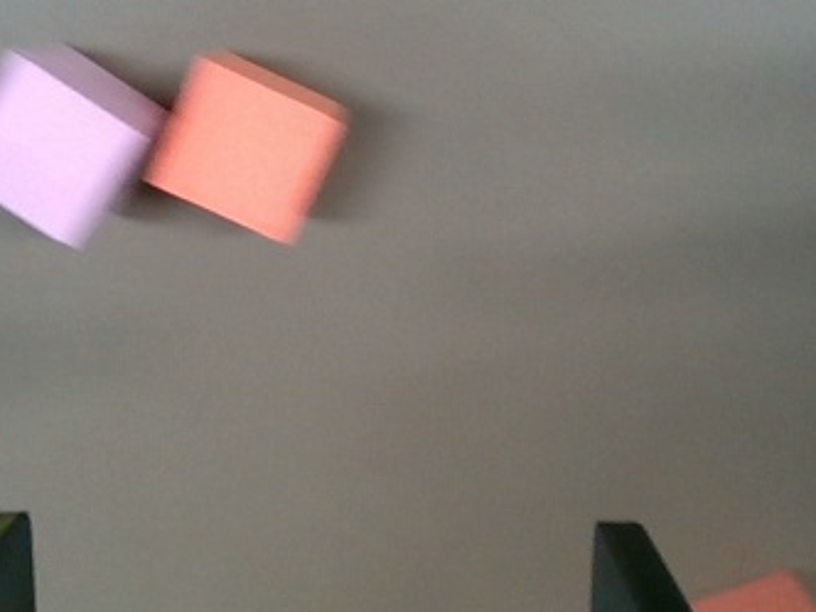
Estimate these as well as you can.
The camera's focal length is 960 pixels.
Question: To slide the pale lilac block at pixel [52, 138] away from the centre of the photo, which side of it should you push on, right or left?
A. left
B. right
Answer: B. right

Question: Turning the camera which way, right or left, would succeed in moving the orange block at pixel [249, 143] toward the centre of the frame?
A. right
B. left
Answer: B. left

Question: If the aim is to nudge the pale lilac block at pixel [52, 138] so it ends up nearer the orange block at pixel [249, 143], should the gripper contact the pale lilac block at pixel [52, 138] on its right or left side from the camera's perspective?
A. right
B. left
Answer: B. left

